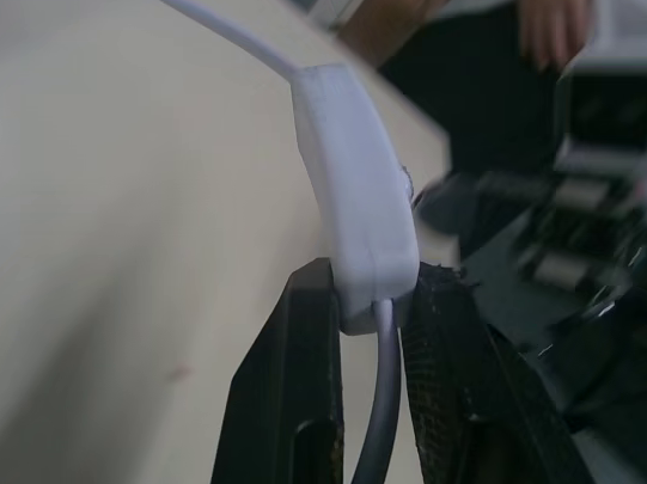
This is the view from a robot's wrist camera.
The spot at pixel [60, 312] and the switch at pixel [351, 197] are 13.0 cm apart.
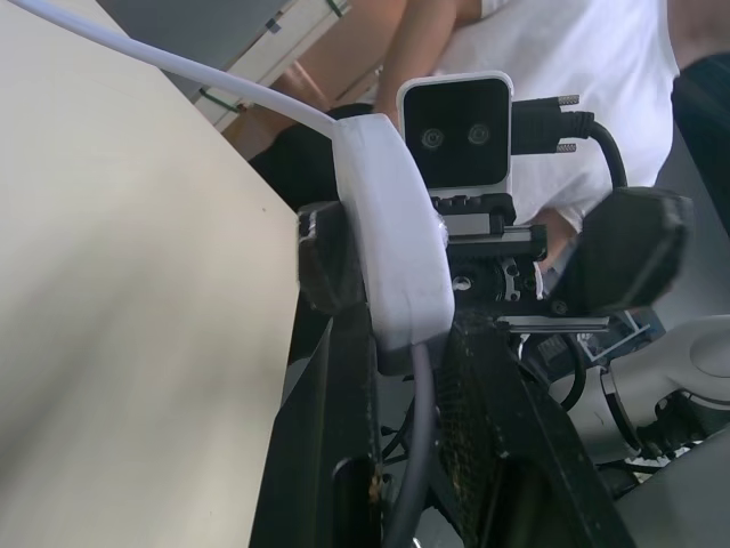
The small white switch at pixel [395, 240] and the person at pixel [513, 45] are 73.8 cm apart.
